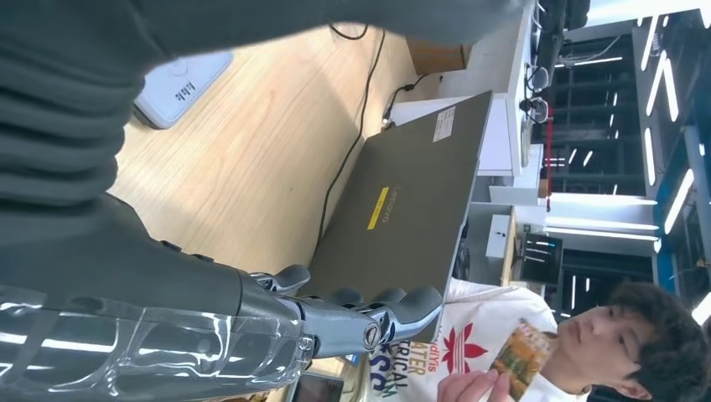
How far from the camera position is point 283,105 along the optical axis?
0.494 metres

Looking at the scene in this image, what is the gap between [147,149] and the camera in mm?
338

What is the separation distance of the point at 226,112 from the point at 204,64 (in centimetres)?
7.9

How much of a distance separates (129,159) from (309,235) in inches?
11.19

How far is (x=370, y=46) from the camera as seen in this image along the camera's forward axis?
68.1 cm

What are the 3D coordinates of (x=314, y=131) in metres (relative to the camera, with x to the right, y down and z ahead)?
(-0.062, -0.115, 0.555)

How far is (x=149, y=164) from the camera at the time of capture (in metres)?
0.340

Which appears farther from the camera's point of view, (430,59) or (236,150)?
(430,59)

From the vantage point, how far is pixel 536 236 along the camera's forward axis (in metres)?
3.140

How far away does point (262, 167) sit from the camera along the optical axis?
467mm

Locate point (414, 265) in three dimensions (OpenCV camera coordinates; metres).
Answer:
(0.066, 0.067, 0.402)

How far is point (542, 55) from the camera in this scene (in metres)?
0.868

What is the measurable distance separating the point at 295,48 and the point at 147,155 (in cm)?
26.6

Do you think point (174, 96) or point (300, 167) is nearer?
point (174, 96)

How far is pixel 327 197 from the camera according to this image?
1.949ft

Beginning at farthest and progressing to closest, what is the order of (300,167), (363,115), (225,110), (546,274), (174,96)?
(546,274), (363,115), (300,167), (225,110), (174,96)

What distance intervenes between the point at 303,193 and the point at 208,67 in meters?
0.238
